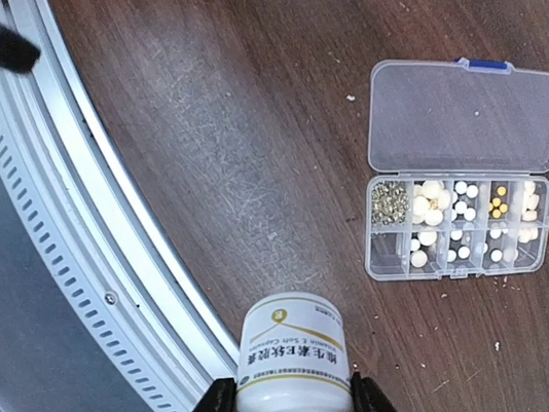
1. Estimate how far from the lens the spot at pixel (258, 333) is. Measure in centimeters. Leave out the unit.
9.3
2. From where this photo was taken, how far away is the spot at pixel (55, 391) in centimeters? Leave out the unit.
31.3
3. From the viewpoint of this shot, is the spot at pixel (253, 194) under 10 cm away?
No.
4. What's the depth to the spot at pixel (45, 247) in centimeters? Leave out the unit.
26.0
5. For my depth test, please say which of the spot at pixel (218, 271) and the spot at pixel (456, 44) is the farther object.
spot at pixel (218, 271)
